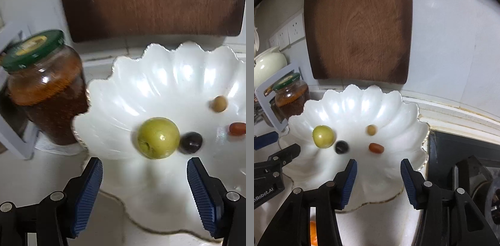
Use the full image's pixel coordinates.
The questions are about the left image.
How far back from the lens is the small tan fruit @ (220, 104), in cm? ~25.9 cm
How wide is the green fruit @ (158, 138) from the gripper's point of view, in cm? ~5.2 cm
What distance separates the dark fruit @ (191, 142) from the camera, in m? ~0.207 m
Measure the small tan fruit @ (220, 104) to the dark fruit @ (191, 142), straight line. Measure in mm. ~93 mm
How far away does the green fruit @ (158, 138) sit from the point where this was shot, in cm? ~19.0 cm
